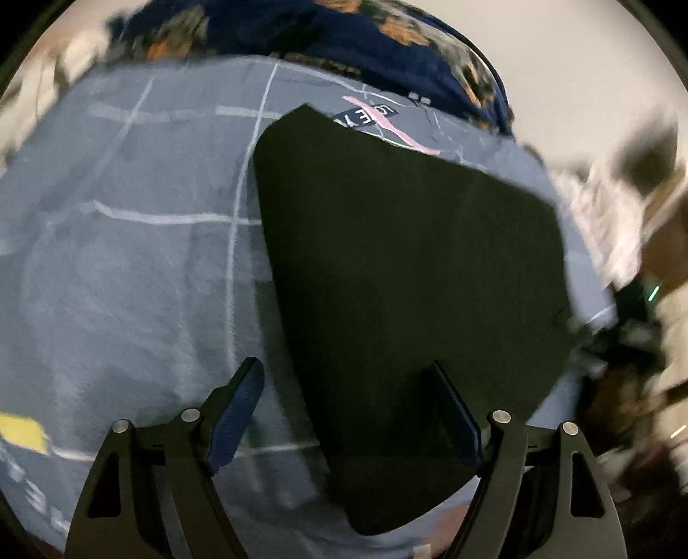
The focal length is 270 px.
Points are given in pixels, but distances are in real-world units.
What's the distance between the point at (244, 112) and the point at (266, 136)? 79 mm
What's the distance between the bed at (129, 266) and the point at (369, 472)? 156 mm
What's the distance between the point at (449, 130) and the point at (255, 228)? 353 mm
